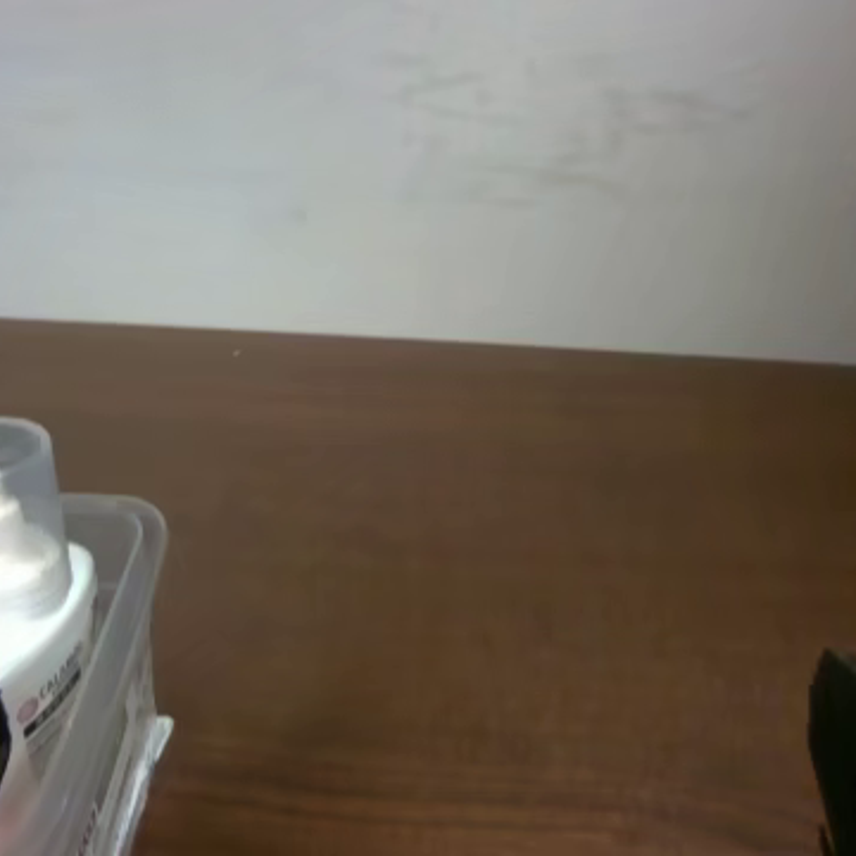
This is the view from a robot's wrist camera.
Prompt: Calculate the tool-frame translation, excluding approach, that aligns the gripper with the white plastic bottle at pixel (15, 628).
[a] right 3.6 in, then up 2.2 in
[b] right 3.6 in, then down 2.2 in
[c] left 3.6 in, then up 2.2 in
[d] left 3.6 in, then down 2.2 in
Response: [d]

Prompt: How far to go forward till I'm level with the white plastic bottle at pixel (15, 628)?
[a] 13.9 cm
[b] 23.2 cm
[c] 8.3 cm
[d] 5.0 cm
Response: [c]

